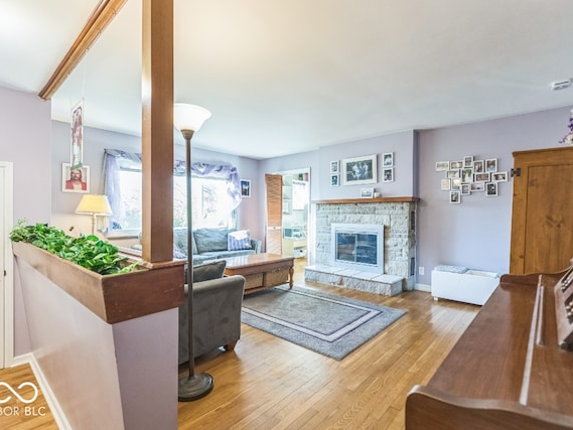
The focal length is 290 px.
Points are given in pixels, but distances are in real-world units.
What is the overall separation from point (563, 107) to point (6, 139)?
5892 millimetres

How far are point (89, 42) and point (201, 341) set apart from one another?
2.34 meters

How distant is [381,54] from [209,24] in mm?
1332

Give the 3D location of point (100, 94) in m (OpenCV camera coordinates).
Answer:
(-2.03, -1.31, 3.15)

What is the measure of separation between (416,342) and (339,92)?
8.73 ft

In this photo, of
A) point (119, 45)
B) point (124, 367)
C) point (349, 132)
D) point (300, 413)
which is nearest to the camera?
point (124, 367)

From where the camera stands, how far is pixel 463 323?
3.26 meters

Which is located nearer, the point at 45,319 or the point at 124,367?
the point at 124,367

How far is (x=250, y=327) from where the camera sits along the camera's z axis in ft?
10.4

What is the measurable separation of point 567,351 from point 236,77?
113 inches

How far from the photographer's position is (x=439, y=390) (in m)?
0.72

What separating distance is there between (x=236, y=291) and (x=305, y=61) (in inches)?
83.3

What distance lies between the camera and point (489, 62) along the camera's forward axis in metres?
2.44

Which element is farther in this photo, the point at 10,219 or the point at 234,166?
the point at 234,166

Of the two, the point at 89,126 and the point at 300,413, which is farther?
the point at 89,126

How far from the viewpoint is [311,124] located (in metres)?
4.23

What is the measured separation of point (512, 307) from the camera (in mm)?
1328

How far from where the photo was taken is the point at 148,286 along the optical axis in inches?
43.2

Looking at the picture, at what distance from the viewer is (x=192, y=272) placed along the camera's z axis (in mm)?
2270

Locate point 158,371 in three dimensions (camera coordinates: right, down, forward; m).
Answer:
(-0.52, 0.64, 1.18)

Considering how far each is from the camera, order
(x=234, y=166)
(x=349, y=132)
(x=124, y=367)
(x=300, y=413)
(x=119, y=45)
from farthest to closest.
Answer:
(x=234, y=166)
(x=349, y=132)
(x=119, y=45)
(x=300, y=413)
(x=124, y=367)

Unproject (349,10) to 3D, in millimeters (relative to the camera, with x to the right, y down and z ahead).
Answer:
(399, -1285, 1805)

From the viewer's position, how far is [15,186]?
2.60 metres
